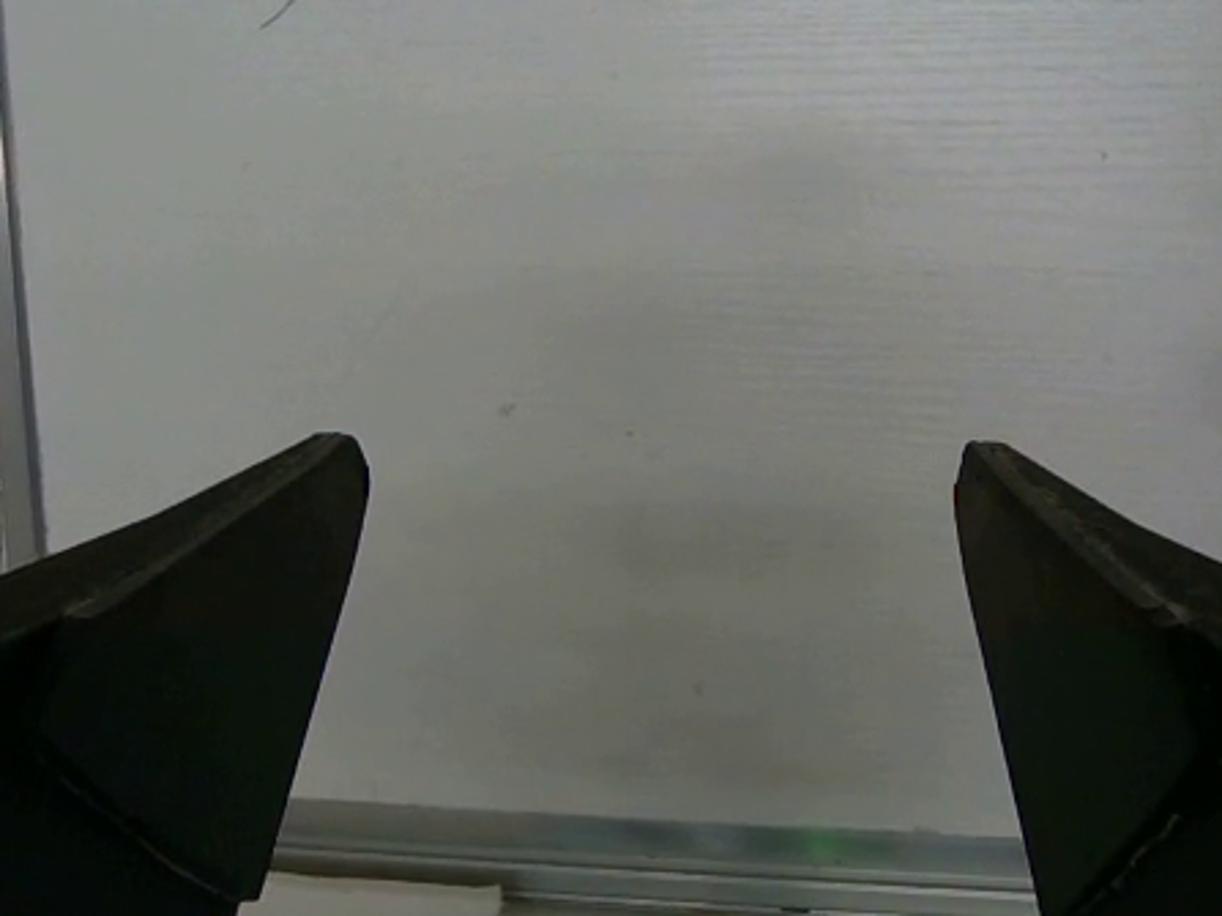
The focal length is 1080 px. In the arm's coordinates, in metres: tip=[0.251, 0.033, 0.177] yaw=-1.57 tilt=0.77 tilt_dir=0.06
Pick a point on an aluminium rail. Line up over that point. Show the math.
Aluminium rail: at (742, 859)
Where the gripper would land: (710, 334)
Error right in the image ≈ 0.011 m
Error up in the image ≈ -0.170 m
Image right, in the arm's axes = (cos(yaw), sin(yaw)) = (cos(-1.57), sin(-1.57)) = (0.001, -1.000)
Image up, in the arm's axes = (-sin(yaw), cos(yaw)) = (1.000, 0.001)
Move = error right * image right + error up * image up = 0.011 * (0.001, -1.000) + (-0.170) * (1.000, 0.001) = (-0.170, -0.011) m
Goal = tip + move = (0.251, 0.033) + (-0.170, -0.011) = (0.081, 0.022) m
Distance to move = sqrt((-0.170)^2 + (-0.011)^2) = 0.170 m
Lined up before the move (within 0.02 m)? 0.170 >= 0.02, so no
